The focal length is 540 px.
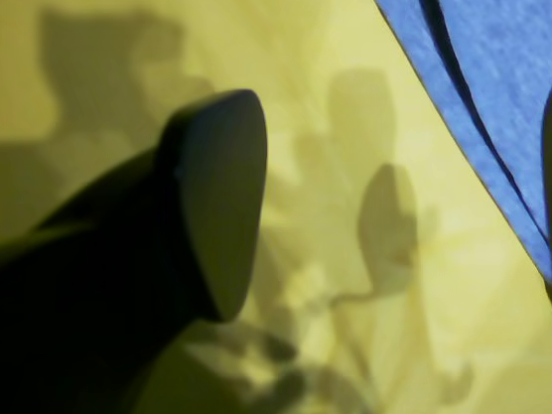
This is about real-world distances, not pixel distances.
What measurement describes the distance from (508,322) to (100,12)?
17.6cm

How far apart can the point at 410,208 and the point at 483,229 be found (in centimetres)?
3.0

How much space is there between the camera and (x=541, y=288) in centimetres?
19.4

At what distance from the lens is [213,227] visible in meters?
0.091

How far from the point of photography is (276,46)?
18.4cm

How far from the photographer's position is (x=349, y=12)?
184mm

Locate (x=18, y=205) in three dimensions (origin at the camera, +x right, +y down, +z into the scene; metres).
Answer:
(-0.074, -0.001, 0.187)

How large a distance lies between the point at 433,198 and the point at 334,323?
0.057 m

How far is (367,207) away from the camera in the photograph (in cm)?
19.1

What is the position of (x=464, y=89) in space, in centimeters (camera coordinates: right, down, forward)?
(6.8, -4.3, 18.7)

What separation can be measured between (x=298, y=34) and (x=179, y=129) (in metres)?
0.112

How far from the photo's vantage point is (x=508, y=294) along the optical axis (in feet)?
0.638

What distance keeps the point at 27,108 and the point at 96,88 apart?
0.020 meters

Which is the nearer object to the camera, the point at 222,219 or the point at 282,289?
the point at 222,219

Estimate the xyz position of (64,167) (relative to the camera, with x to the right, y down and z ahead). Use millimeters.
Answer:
(-62, -13, 186)

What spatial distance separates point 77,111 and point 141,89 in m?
0.019

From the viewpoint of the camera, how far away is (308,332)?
0.195 m

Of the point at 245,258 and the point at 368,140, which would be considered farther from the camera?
the point at 368,140

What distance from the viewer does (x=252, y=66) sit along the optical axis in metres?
0.184

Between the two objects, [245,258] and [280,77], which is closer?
[245,258]

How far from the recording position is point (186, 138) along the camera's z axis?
0.272 ft
